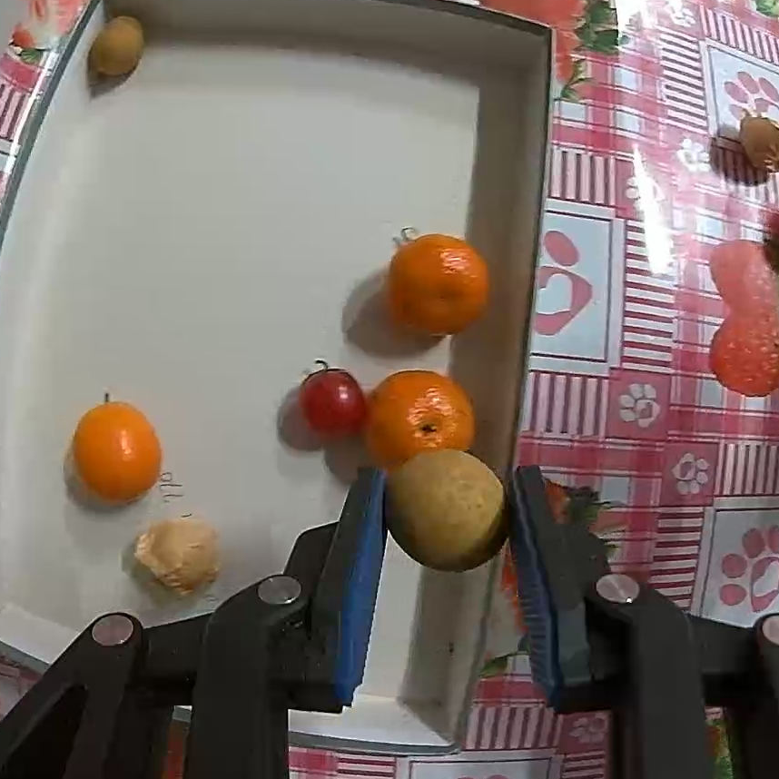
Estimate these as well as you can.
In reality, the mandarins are 3.6 cm wide.
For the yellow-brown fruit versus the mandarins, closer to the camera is the yellow-brown fruit.
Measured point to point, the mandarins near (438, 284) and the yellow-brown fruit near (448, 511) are 9.4 cm apart.
